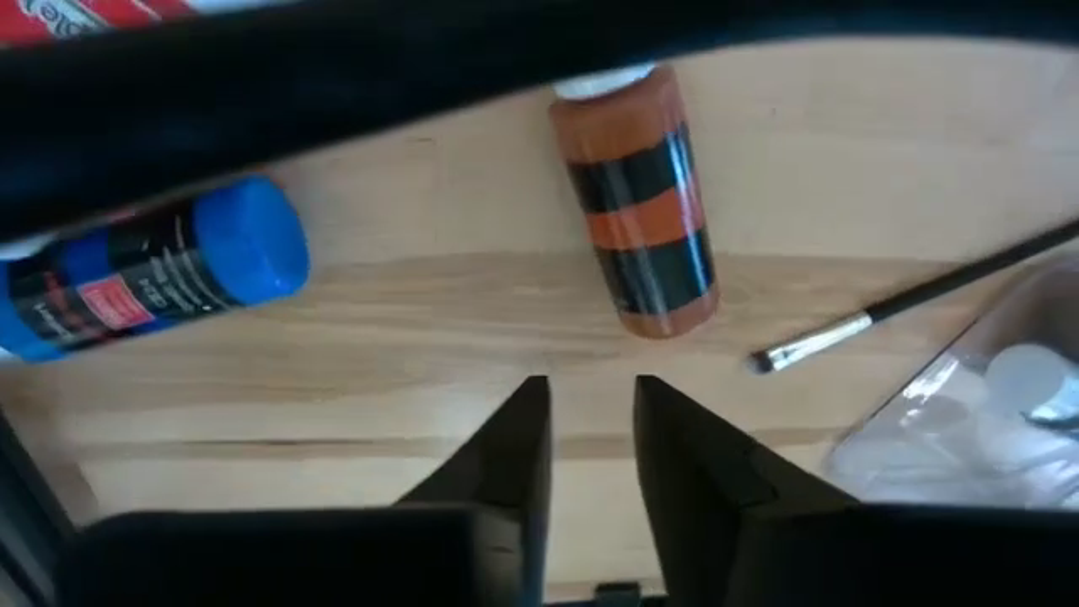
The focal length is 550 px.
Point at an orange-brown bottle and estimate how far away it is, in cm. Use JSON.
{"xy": [641, 203], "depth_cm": 14.4}
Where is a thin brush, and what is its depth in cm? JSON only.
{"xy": [919, 294], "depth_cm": 21.5}
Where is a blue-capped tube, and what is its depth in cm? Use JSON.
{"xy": [161, 279], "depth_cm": 13.9}
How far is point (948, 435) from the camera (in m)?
0.274
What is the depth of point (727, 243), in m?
0.193
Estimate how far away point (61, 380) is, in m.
0.187
